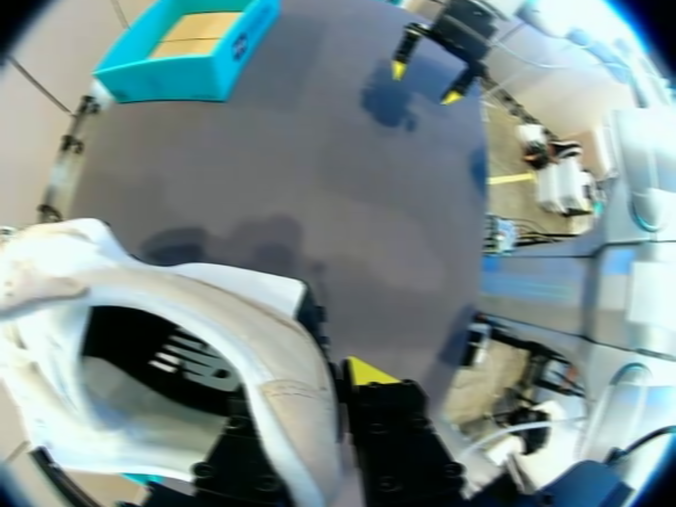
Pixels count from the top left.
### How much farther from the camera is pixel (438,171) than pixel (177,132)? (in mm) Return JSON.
{"value_mm": 136}

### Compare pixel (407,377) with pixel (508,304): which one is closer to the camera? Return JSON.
{"value": "pixel (407,377)"}

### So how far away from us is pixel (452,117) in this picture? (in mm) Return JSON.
{"value_mm": 520}

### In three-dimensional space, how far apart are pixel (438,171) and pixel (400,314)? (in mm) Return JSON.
{"value_mm": 325}

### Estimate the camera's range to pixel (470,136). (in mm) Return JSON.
{"value_mm": 532}

